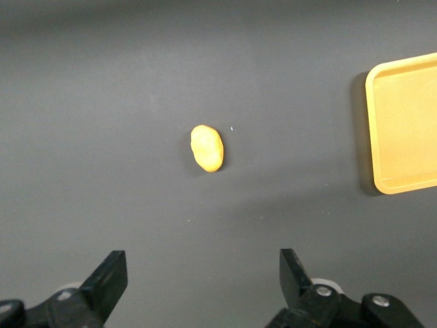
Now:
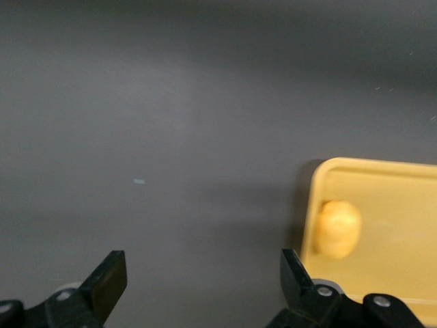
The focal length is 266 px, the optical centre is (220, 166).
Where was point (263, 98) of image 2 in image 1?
[310, 37]
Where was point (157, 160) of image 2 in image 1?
[241, 109]
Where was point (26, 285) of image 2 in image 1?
[169, 230]
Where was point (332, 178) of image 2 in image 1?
[378, 84]
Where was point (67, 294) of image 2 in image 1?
on the gripper
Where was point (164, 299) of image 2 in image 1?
[272, 214]
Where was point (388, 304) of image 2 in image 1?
on the gripper
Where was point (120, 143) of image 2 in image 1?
[211, 104]
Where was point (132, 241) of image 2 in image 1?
[237, 176]
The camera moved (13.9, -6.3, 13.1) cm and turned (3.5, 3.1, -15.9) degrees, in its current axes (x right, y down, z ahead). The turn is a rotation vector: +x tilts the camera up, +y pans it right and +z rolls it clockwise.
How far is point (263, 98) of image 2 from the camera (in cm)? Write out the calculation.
In image 1: (310, 37)
Lens distortion: small
With the camera's turn undone = (310, 37) rotated by (-3.5, -3.1, 15.9) degrees = (321, 85)
Parallax in x = 321 - 263 = 58 px
Pixels from centre = 321 - 220 = 101 px
Depth = (focal length * move right - pixels from centre * move ahead) / parallax = (266 * 13.9 - 101 * 13.1) / 58 = (3697.4 - 1323.1) / 58 = 2374.3 / 58 = 40.9 cm
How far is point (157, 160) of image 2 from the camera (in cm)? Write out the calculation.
In image 1: (241, 109)
Lens distortion: small
With the camera's turn undone = (241, 109) rotated by (-3.5, -3.1, 15.9) degrees = (239, 132)
Parallax in x = 239 - 157 = 82 px
Pixels from centre = 239 - 220 = 19 px
Depth = (focal length * move right - pixels from centre * move ahead) / parallax = (266 * 13.9 - 19 * 13.1) / 82 = (3697.4 - 248.9) / 82 = 3448.5 / 82 = 42.1 cm
